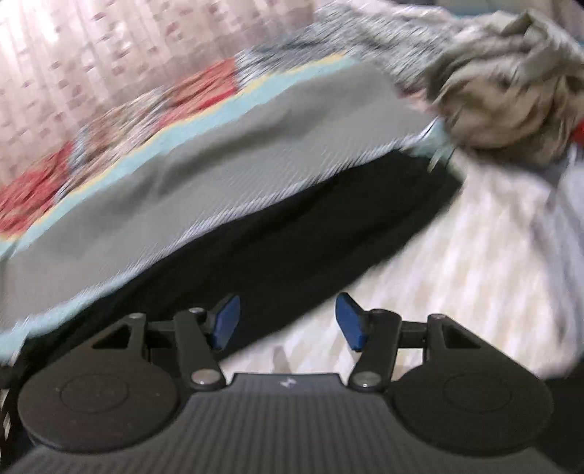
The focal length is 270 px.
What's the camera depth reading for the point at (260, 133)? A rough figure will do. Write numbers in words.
forty-six centimetres
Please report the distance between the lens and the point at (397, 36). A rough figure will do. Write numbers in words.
forty-eight centimetres
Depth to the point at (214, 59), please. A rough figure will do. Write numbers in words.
ninety-seven centimetres
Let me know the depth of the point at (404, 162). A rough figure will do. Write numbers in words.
thirty-two centimetres
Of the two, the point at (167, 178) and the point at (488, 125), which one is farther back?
the point at (167, 178)
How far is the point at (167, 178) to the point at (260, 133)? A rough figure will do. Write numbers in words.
twenty centimetres
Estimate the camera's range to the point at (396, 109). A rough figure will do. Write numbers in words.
forty-one centimetres
